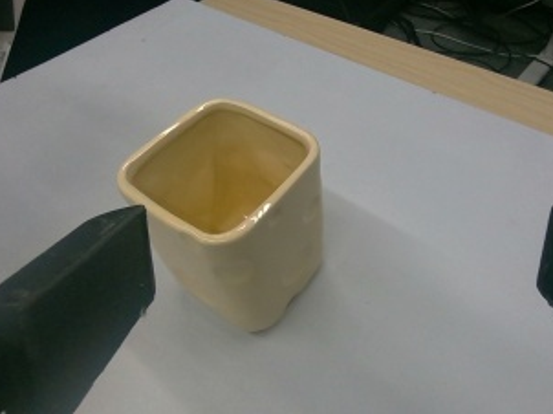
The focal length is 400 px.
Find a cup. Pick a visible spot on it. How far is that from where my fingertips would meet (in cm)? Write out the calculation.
Where the fingertips would meet: pixel (338, 216), depth ≈ 11.2 cm
Cup: pixel (222, 178), depth ≈ 26.0 cm
Forward = object depth − fingertip depth = 26.0 − 11.2 = 14.8 cm
Right of the fingertips ≈ -6.4 cm
Down from the fingertips ≈ -1.6 cm
Straight-line distance = √(forward² + right² + down²) = √(14.8² + (-6.4)² + (-1.6)²) = 16.2 cm
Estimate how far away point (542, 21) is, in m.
1.682
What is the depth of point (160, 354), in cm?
24.4
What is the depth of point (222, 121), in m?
0.230
